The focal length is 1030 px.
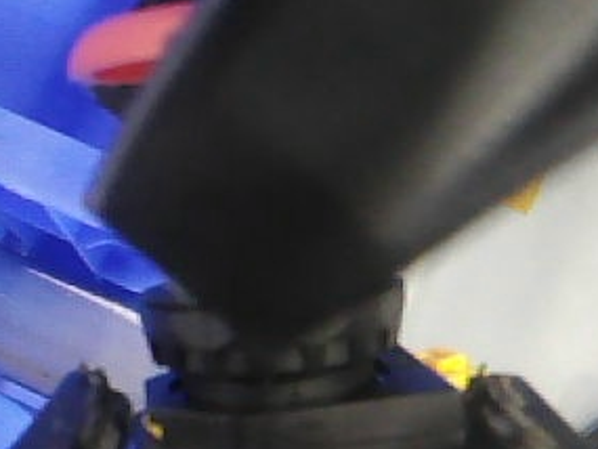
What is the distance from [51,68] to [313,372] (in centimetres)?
28.3

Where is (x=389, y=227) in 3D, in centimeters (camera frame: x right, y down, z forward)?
(0.9, 0.0, 10.8)

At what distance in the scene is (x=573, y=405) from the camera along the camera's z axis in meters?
1.088

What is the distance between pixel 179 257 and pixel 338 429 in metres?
0.030

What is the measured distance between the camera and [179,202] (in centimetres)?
11.5

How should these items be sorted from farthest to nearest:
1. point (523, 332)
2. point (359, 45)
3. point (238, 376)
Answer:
point (523, 332) → point (238, 376) → point (359, 45)

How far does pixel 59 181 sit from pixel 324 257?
117mm

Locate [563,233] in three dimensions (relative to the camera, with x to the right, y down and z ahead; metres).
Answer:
(0.291, 0.010, 1.140)

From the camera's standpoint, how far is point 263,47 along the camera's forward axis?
4.11 inches

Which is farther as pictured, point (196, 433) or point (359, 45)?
point (196, 433)

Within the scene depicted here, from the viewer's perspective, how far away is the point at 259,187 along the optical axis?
4.36 inches

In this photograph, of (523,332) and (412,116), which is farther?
(523,332)

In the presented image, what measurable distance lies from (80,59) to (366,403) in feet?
0.240

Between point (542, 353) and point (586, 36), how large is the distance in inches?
41.16

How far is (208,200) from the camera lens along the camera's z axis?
0.373 feet

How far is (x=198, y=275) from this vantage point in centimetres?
11.8

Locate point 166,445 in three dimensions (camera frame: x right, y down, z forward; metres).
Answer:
(-0.017, 0.028, 0.132)

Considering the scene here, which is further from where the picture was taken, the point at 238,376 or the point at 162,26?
the point at 162,26

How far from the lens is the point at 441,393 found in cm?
13.2

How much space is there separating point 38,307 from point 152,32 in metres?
0.220

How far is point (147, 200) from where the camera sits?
0.381ft

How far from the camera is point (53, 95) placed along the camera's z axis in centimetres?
38.6

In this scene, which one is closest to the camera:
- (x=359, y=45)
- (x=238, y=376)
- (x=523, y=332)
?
(x=359, y=45)
